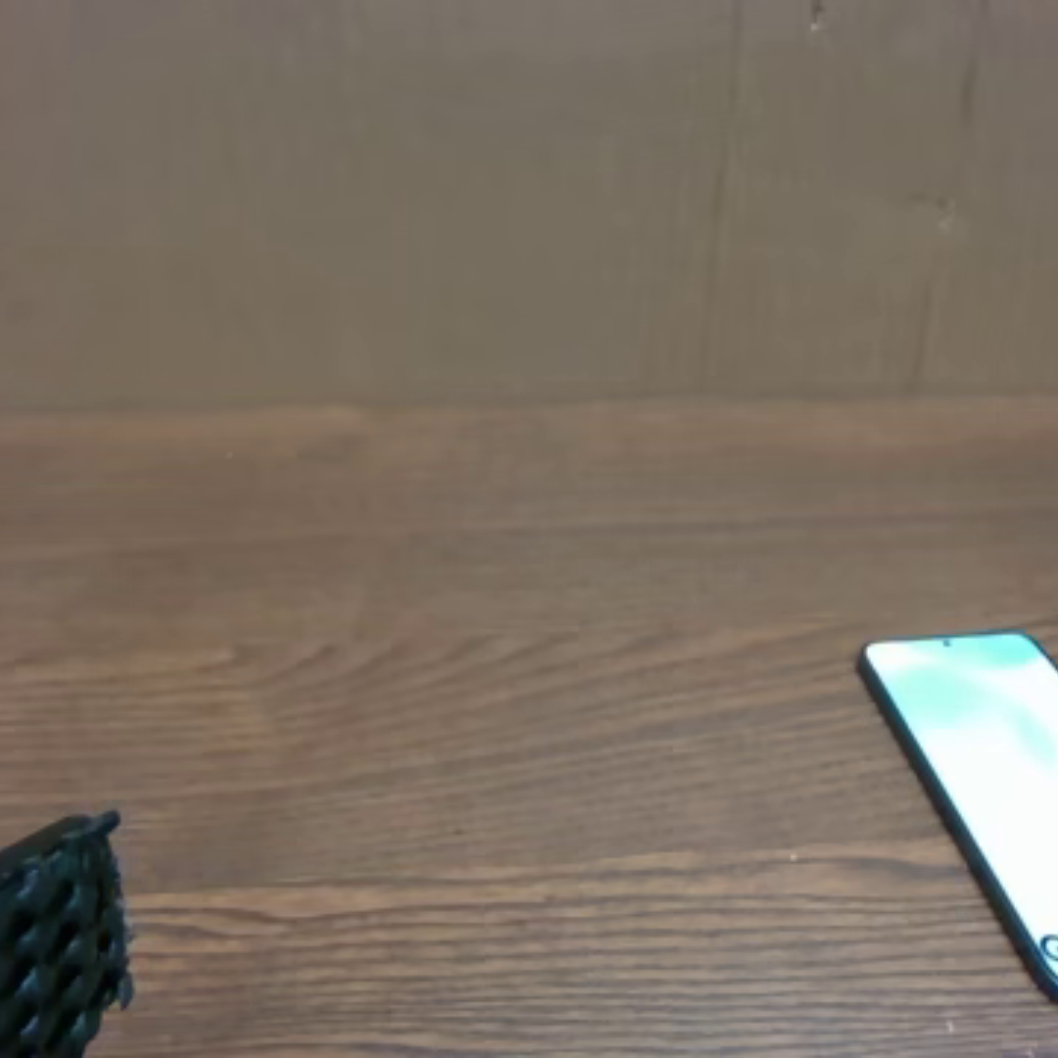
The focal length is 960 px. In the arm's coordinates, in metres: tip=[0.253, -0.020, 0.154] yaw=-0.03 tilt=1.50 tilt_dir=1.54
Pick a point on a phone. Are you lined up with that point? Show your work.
Phone: at (1027, 768)
Going straight down, the gripper lands: below the image
Gap right in the image ≈ 0.161 m
Gap up in the image ≈ 0.178 m
Image right, in the arm's axes = (cos(yaw), sin(yaw)) = (cos(-0.03), sin(-0.03)) = (1.000, -0.030)
Image up, in the arm's axes = (-sin(yaw), cos(yaw)) = (0.030, 1.000)
Move = gap right × image right + gap up × image up = 0.161 × (1.000, -0.030) + 0.178 × (0.030, 1.000) = (0.166, 0.173) m
Goal = tip + move = (0.253, -0.020) + (0.166, 0.173) = (0.419, 0.153) m
Length of the move = √(0.166² + 0.173²) = 0.240 m
Lined up (within 0.02 m)? 0.240 ≥ 0.02, so no
